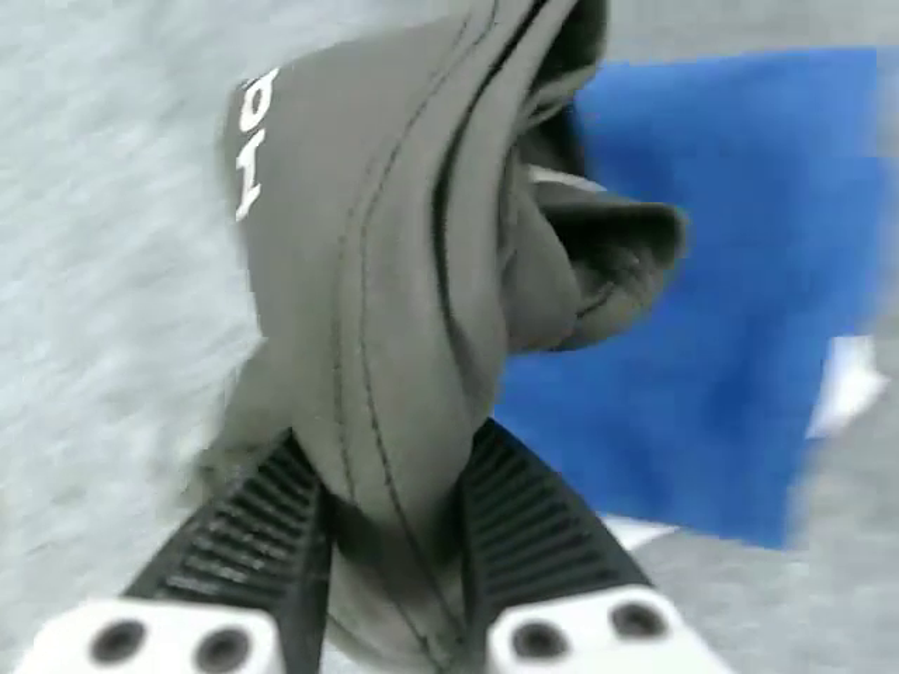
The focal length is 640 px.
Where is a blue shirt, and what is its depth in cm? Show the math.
Location: (704, 322)
Edge pixels: (642, 516), (763, 54)
Apparent span = sqrt((763 - 642)^2 + (516 - 54)^2) = 478 px
True span ≈ 19.3 cm
Distance from the camera = focal length * true span / apparent span = 640 * 19.3 / 478 = 25.8 cm
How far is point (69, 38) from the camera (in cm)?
29.1
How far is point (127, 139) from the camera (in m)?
0.290
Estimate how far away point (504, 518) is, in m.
0.096
